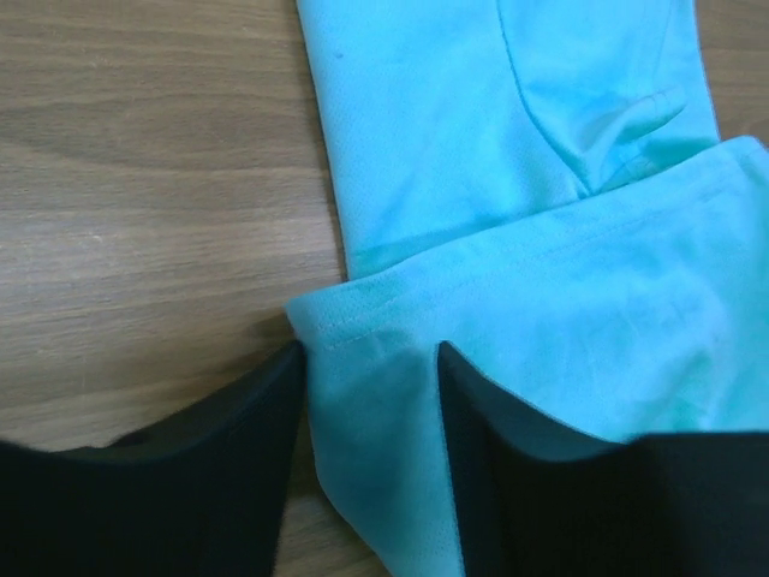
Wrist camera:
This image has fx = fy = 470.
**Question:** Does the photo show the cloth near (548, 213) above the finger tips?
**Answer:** Yes.

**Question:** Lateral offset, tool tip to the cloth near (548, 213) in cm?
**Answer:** 7.1 cm to the right.

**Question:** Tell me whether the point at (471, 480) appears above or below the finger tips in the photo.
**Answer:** Below.

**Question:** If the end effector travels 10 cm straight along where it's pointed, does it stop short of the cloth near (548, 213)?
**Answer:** No.

